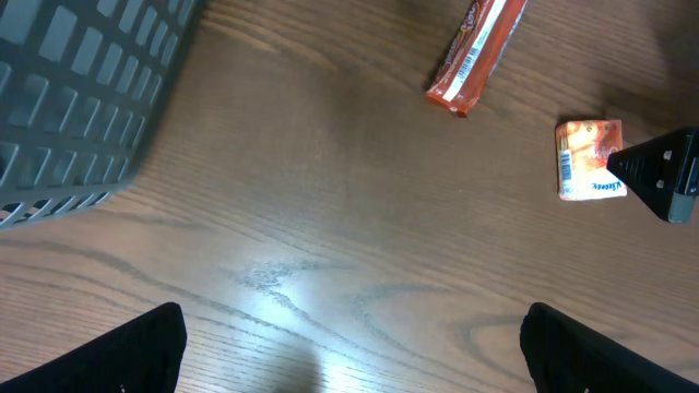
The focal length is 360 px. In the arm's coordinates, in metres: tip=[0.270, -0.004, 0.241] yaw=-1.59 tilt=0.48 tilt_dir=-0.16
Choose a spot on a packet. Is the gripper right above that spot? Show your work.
Packet: pixel (494, 15)
Going straight down, the gripper lands at: (330, 235)
Offset right in the image ≈ 0.145 m
Offset up in the image ≈ 0.205 m
Image right, in the arm's axes = (cos(yaw), sin(yaw)) = (cos(-1.59), sin(-1.59)) = (-0.019, -1.000)
Image up, in the arm's axes = (-sin(yaw), cos(yaw)) = (1.000, -0.019)
Move = offset right × image right + offset up × image up = 0.145 × (-0.019, -1.000) + 0.205 × (1.000, -0.019) = (0.202, -0.149) m
Goal = tip + move = (0.270, -0.004) + (0.202, -0.149) = (0.472, -0.153) m
Distance to move = √(0.202² + (-0.149)²) = 0.251 m
Lined up (within 0.02 m)? 0.251 ≥ 0.02, so no
